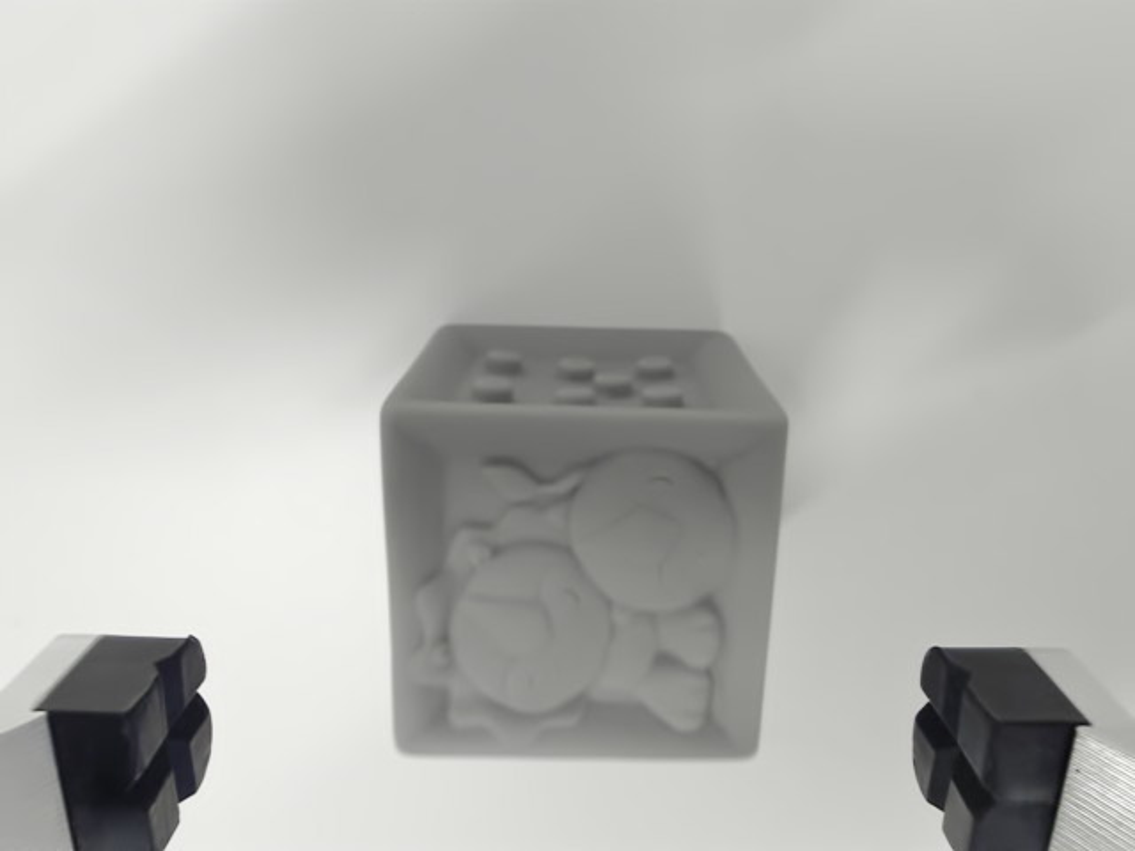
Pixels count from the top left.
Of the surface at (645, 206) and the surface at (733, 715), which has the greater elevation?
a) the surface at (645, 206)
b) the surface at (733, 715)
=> b
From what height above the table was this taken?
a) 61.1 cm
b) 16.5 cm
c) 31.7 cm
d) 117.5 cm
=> b
